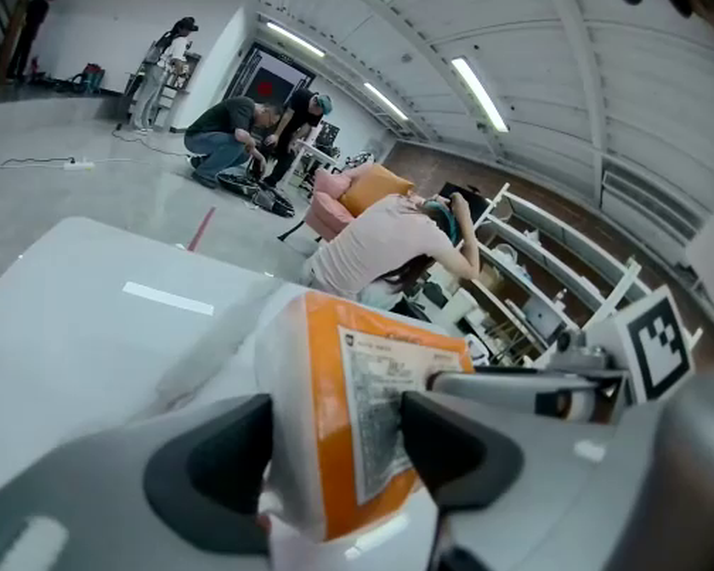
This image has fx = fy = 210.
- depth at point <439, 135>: 4.57 m.
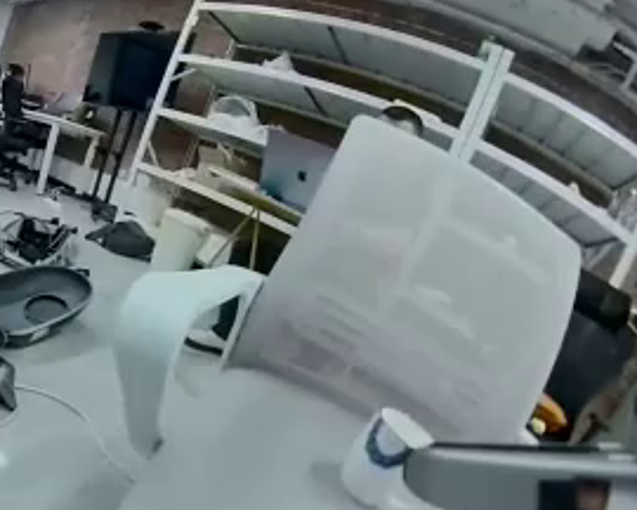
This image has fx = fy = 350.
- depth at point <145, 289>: 0.25 m.
